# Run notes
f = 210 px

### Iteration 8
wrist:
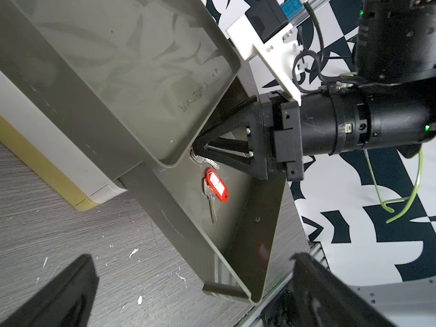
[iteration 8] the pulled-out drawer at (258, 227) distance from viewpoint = 0.26 metres

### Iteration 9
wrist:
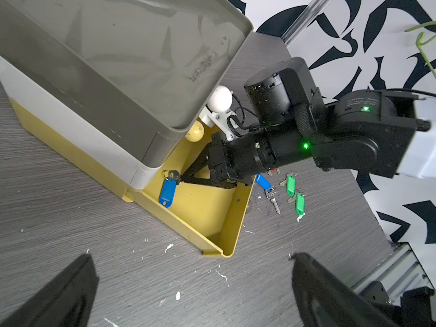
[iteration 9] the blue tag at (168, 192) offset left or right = Left: 0.04 metres
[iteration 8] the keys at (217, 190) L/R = Right
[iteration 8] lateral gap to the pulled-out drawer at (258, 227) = Right: 0.08 metres
